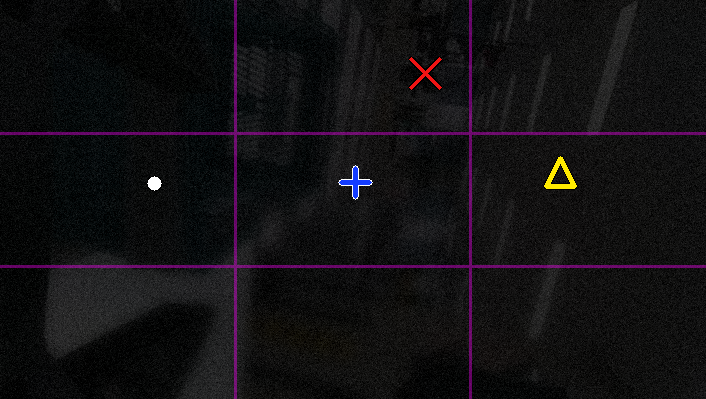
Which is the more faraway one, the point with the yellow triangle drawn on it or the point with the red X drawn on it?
The point with the red X drawn on it.
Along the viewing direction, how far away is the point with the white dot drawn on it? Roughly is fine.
0.2 meters.
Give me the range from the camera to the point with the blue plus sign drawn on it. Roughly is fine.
6.1 meters.
